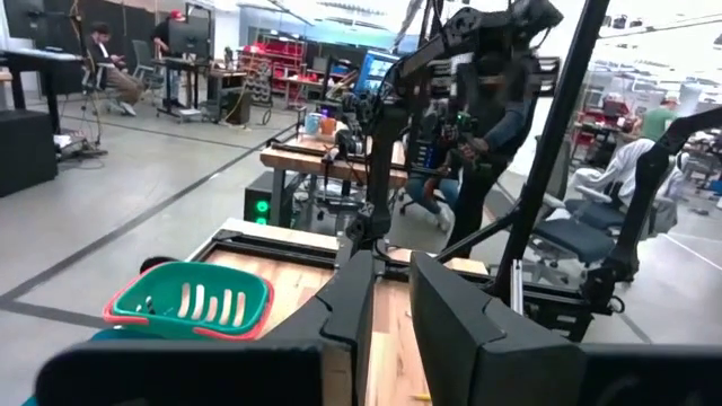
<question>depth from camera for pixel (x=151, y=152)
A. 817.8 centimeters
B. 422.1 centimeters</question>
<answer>B. 422.1 centimeters</answer>
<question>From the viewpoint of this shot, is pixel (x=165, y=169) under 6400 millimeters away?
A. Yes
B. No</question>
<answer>A. Yes</answer>
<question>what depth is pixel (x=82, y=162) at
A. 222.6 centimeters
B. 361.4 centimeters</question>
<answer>B. 361.4 centimeters</answer>
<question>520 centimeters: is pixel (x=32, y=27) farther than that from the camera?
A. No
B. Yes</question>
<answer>A. No</answer>
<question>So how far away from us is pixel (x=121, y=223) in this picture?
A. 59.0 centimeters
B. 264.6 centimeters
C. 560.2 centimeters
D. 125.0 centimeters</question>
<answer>B. 264.6 centimeters</answer>
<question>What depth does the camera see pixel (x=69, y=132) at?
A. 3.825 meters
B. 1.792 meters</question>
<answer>A. 3.825 meters</answer>
